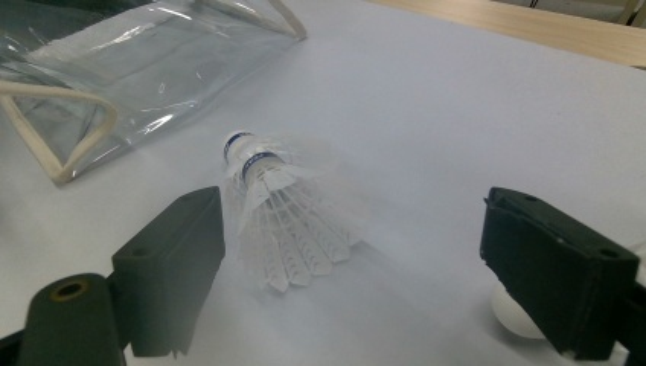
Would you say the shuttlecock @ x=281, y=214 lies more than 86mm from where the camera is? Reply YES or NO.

YES.

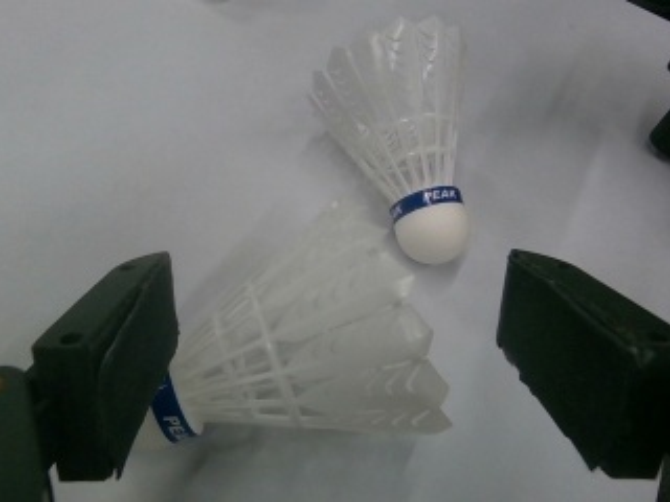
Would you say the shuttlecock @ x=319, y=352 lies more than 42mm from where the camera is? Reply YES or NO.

YES.

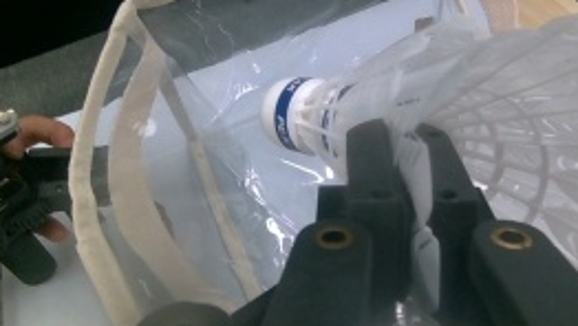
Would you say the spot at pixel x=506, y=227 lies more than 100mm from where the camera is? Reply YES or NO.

NO.

